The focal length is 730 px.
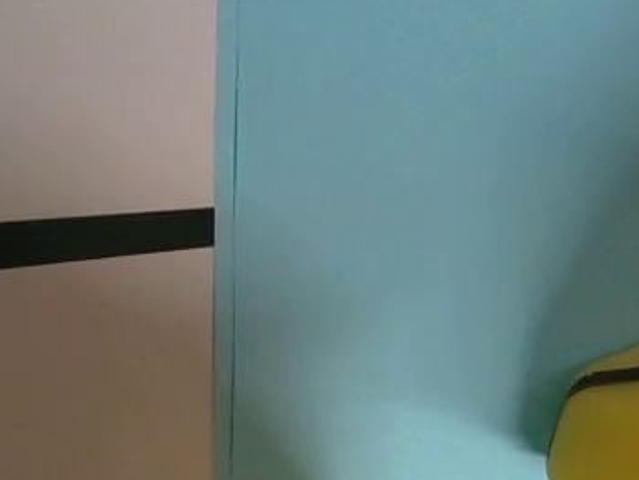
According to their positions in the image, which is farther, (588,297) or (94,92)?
(588,297)

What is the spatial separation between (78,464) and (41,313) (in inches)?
0.62

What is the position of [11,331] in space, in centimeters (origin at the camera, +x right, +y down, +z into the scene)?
(-2.7, 0.8, 6.3)

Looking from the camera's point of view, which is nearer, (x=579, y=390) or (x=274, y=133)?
(x=274, y=133)

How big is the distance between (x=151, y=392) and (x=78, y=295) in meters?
0.01

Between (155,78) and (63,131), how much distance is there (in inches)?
0.40

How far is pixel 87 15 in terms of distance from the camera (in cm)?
6.5

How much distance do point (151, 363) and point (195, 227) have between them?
0.047 ft

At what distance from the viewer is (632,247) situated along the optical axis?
0.406 ft

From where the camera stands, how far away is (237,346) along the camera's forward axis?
78 millimetres

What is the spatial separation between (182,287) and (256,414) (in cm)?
1.8

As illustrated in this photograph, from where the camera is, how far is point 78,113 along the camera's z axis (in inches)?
2.56

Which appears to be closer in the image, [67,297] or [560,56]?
[67,297]

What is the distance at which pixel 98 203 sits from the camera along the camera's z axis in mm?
67

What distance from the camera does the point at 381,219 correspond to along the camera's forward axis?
0.09 m

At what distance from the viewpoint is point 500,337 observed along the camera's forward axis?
0.341 ft

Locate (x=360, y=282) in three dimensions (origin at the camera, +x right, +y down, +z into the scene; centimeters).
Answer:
(0.5, 0.5, 8.6)

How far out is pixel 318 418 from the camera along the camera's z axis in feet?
0.28

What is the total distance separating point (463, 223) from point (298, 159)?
0.091ft

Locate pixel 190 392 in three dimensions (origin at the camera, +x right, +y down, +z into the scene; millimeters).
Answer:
(-14, 16, 75)

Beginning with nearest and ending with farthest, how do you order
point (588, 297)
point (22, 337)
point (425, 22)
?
point (22, 337) → point (425, 22) → point (588, 297)

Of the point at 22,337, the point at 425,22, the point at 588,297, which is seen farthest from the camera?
the point at 588,297

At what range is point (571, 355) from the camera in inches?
4.58
